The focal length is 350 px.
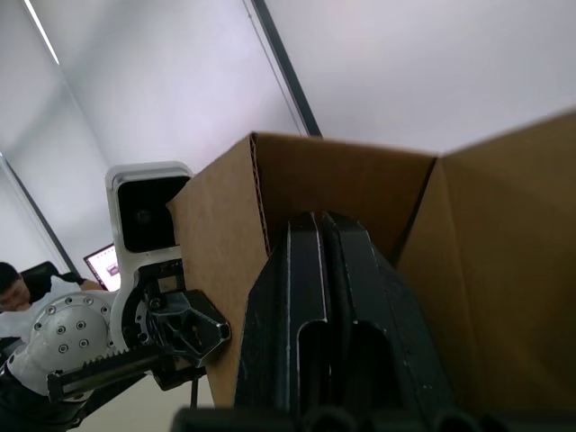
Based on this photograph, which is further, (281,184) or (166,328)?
(166,328)

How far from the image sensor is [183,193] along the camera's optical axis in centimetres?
16.7

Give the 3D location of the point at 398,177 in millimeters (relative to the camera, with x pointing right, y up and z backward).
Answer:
(35, 12, -114)

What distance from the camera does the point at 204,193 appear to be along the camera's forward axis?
0.125 meters

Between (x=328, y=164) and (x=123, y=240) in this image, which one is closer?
(x=328, y=164)

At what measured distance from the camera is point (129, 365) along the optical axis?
0.509ft

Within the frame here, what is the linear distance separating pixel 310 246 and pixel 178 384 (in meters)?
0.141

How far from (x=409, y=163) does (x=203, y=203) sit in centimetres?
7.2

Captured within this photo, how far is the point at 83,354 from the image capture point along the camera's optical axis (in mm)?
233

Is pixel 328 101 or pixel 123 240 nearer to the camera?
pixel 123 240

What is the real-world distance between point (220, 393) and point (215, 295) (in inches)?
1.57

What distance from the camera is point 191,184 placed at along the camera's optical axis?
15.0 cm

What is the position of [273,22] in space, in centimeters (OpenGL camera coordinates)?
(-3.6, 45.9, -84.2)

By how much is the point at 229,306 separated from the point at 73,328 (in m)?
0.172

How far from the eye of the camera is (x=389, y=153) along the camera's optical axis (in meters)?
0.109

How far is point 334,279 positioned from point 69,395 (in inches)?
5.60

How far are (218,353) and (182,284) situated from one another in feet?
0.214

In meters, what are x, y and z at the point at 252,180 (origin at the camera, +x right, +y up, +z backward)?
(-0.009, 0.008, -0.087)

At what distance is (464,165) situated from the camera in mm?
105

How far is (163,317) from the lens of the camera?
0.476 ft

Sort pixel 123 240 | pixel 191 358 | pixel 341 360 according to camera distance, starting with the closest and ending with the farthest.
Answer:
pixel 341 360
pixel 191 358
pixel 123 240

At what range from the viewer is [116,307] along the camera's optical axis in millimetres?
188

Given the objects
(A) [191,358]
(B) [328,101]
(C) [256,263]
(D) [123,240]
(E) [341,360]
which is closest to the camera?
(E) [341,360]
